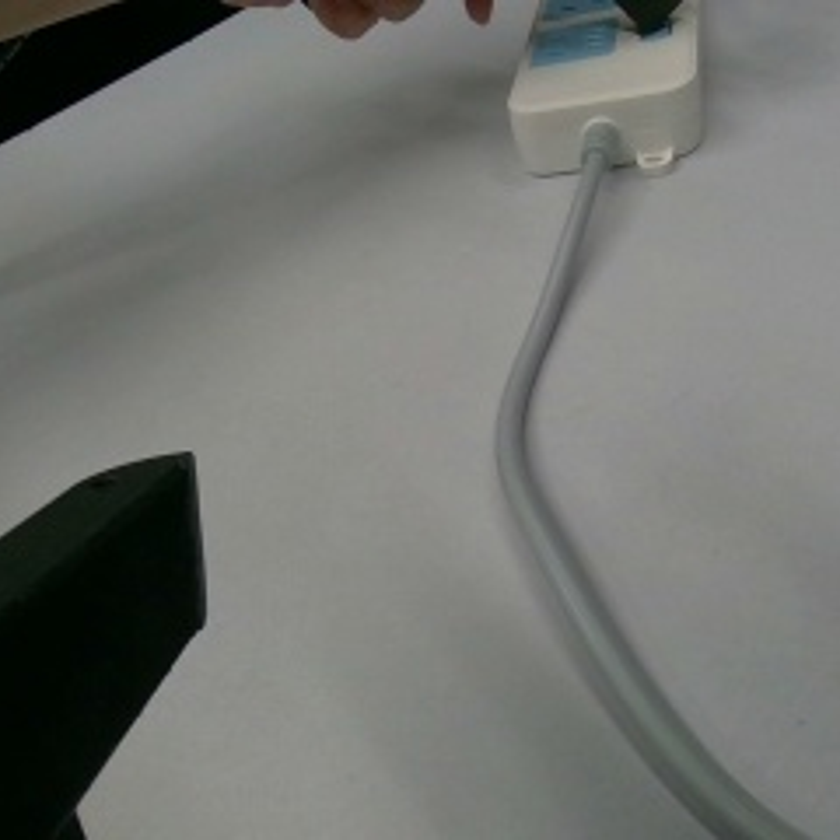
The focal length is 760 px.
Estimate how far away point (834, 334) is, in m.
0.21
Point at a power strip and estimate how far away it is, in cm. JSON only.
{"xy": [610, 75], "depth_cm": 27.5}
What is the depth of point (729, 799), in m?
0.14
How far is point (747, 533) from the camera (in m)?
0.18
